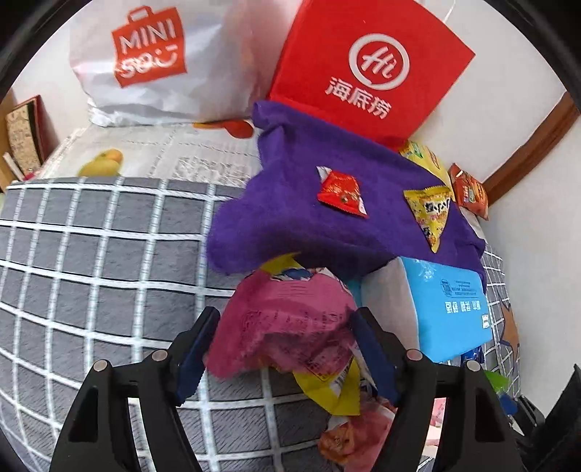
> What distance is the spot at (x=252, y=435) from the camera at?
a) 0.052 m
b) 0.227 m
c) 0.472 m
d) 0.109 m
d
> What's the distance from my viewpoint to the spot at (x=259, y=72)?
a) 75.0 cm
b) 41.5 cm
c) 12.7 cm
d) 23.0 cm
d
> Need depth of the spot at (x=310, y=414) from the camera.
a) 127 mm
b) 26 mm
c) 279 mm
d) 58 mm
a
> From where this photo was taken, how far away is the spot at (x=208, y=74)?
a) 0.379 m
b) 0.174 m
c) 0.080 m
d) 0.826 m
b
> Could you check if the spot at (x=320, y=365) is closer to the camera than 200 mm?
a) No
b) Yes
b
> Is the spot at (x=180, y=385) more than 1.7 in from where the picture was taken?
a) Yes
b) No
a
